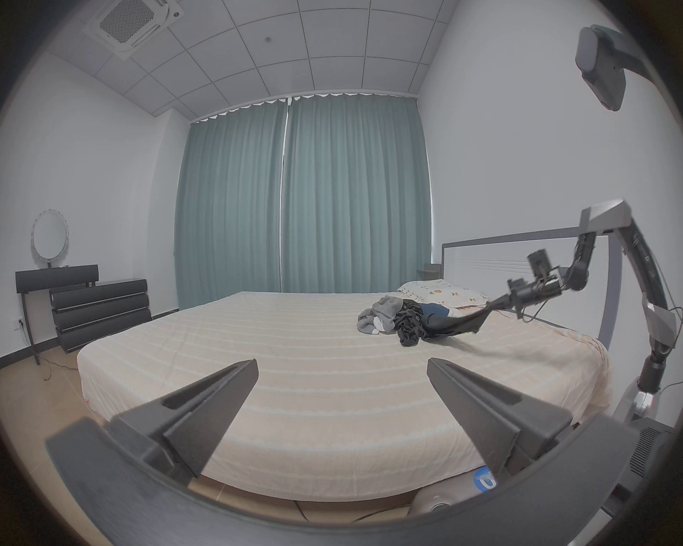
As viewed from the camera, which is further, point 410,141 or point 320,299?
point 410,141

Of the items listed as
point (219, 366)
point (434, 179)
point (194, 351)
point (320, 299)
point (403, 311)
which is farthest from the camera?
point (434, 179)

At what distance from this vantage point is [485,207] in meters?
1.028

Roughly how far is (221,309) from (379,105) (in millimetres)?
2784

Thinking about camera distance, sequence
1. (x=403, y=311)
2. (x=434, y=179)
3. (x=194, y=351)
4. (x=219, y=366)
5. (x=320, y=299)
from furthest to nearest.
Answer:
(x=434, y=179), (x=320, y=299), (x=403, y=311), (x=194, y=351), (x=219, y=366)

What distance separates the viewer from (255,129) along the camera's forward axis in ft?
6.121

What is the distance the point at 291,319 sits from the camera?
0.913 meters

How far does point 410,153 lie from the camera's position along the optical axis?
1.851 m

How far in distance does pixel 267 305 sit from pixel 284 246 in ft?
3.123

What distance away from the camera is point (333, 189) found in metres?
1.915

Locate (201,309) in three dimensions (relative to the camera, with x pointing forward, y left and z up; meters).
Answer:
(1.023, 0.910, -0.241)

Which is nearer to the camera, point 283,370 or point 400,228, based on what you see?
point 283,370

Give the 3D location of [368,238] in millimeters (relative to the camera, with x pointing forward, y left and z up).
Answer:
(1952, -298, 365)

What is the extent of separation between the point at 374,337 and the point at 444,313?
333mm

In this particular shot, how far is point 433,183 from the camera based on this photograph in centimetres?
177.1

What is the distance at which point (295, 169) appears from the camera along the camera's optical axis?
190.4 centimetres

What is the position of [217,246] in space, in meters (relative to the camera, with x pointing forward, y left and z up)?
(1.991, 1.509, 0.319)

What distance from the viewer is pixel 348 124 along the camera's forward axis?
1.843 m

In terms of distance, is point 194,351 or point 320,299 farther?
point 320,299

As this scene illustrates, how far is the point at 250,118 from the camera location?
6.078 feet

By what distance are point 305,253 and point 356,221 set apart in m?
0.658

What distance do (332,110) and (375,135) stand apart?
26.11 inches

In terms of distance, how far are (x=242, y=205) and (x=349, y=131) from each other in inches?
61.19
